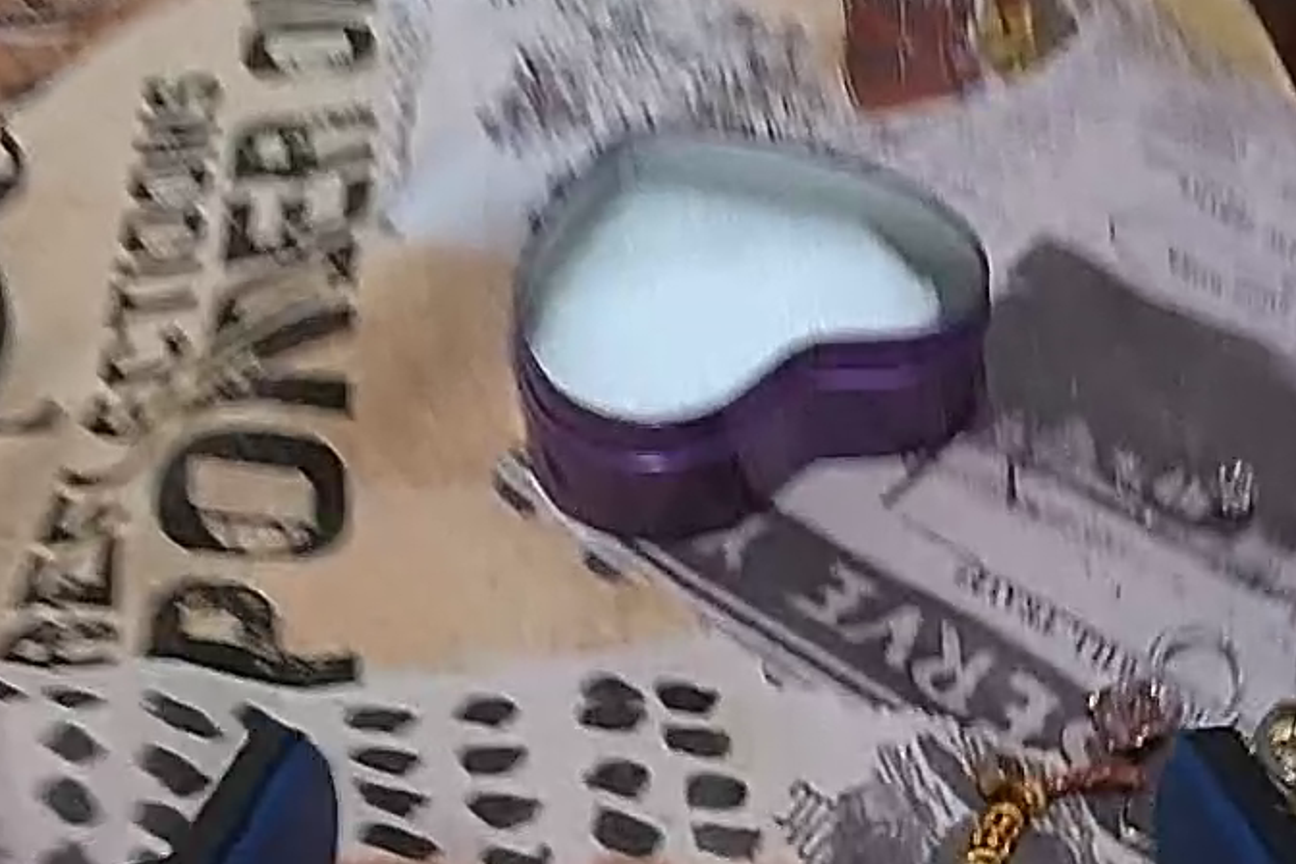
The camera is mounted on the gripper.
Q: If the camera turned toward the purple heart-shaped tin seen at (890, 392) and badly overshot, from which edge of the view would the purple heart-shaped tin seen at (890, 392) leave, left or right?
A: Left
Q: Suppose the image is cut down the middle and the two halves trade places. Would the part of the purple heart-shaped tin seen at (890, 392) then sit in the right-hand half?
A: No
